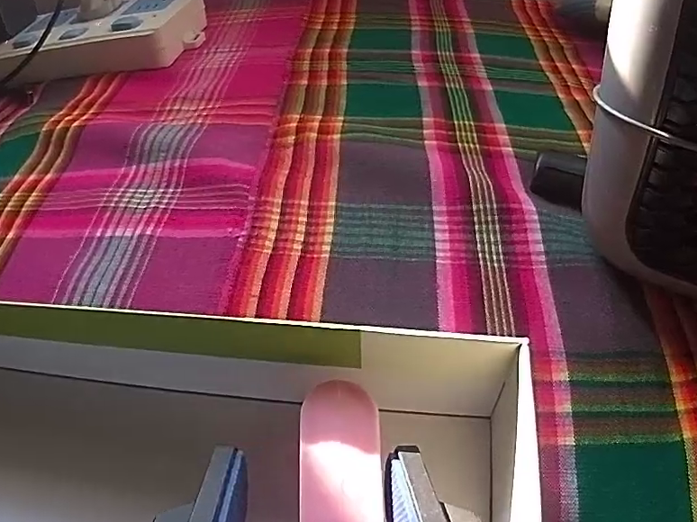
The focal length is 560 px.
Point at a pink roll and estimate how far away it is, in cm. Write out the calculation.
Location: (341, 485)
Endpoints: (300, 489), (382, 487)
Size in pixels = sqrt((382 - 300)^2 + (489 - 487)^2) = 82 px
Real size ≈ 1.7 cm
Distance from the camera = focal length * real size / size in pixels = 560 * 1.7 / 82 = 11.6 cm
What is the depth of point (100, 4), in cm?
30.6
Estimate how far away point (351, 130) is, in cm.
23.6
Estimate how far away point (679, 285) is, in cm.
15.4
